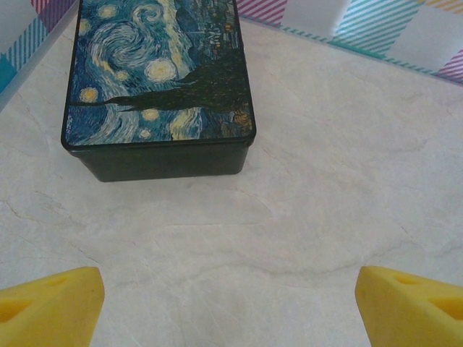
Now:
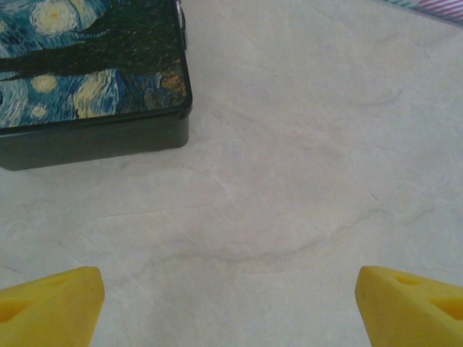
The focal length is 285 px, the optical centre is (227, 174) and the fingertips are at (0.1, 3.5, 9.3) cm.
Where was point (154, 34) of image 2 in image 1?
[229, 85]
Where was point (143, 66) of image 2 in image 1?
[221, 106]
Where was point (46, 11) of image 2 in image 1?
[155, 66]
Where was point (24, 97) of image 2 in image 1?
[136, 123]
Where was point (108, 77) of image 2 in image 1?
[195, 113]
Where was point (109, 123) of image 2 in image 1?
[192, 145]
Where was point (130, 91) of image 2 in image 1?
[211, 123]
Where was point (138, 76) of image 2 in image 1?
[217, 113]
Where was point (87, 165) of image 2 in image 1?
[160, 183]
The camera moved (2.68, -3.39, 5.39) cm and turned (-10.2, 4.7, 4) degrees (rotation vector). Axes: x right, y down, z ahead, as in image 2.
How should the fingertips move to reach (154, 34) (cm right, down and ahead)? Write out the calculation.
Match in image 1: (229, 85)
Lens distortion: small
Without the rotation = (229, 85) rotated by (10.2, -4.7, -4) degrees = (196, 26)
Disparity in x = 196 - 154 = 42 px
Pixels from centre = 196 - 227 = -31 px
Depth = (focal length * move right - pixels from centre * move ahead) / disparity = (285 * 2.68 - (-31) * 5.39) / 42 = (763.8 - (-167.09)) / 42 = 930.89 / 42 = 22.2 cm
Right of the camera = (x - centre x) * depth / focal length = (154 - 227) * 22.2 / 285 = -5.7 cm
Down from the camera = (y - centre y) * depth / focal length = (34 - 174) * 22.2 / 285 = -10.9 cm
Offset = (right, down, depth) - fingertips = (-5.7, -10.9, 22.2) - (0.1, 3.5, 9.3) = (-5.8, -14.4, 12.9) cm
Between the fingers? no
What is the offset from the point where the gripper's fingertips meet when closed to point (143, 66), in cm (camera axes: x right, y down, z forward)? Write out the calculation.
Match in image 1: (221, 106)
Lens distortion: small
Without the rotation = (221, 106) rotated by (10.2, -4.7, -4) degrees = (189, 50)
Disparity in x = 189 - 143 = 46 px
Pixels from centre = 189 - 227 = -38 px
Depth = (focal length * move right - pixels from centre * move ahead) / disparity = (285 * 2.68 - (-38) * 5.39) / 46 = (763.8 - (-204.82)) / 46 = 968.62 / 46 = 21.1 cm
Right of the camera = (x - centre x) * depth / focal length = (143 - 227) * 21.1 / 285 = -6.2 cm
Down from the camera = (y - centre y) * depth / focal length = (66 - 174) * 21.1 / 285 = -8.0 cm
Offset = (right, down, depth) - fingertips = (-6.2, -8.0, 21.1) - (0.1, 3.5, 9.3) = (-6.3, -11.5, 11.8) cm
Between the fingers? no
